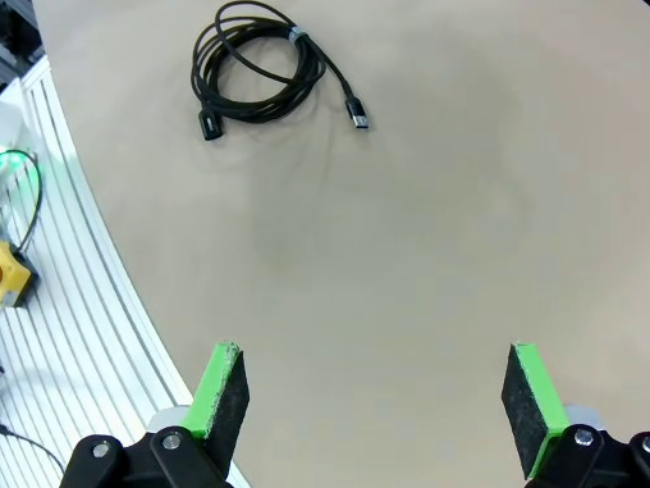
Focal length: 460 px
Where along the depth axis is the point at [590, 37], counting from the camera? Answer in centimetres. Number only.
37.0

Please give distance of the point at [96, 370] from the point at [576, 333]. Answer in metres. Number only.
0.590

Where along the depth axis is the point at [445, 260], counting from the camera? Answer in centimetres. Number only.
35.9

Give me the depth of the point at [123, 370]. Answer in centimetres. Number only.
57.1

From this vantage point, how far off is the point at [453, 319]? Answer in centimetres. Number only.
34.7

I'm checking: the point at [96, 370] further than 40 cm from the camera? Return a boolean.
True

